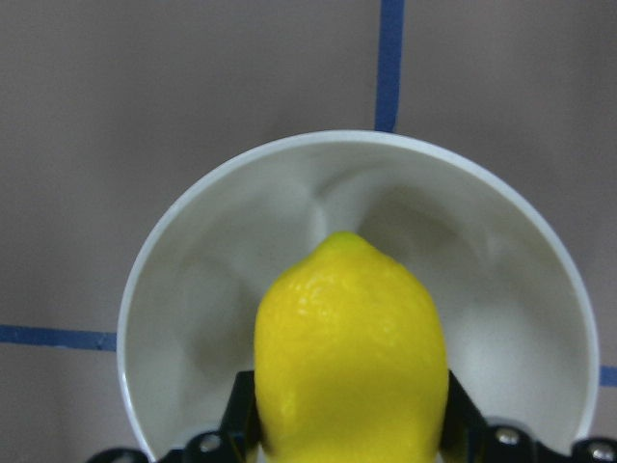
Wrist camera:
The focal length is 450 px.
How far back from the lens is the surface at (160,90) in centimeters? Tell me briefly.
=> Around 20.1cm.
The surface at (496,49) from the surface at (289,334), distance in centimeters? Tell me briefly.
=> I get 14.0cm.
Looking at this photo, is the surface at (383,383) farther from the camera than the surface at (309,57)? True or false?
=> false
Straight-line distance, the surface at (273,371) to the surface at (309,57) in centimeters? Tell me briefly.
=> I'd say 12.9cm.
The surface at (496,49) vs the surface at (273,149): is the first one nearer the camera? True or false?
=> false
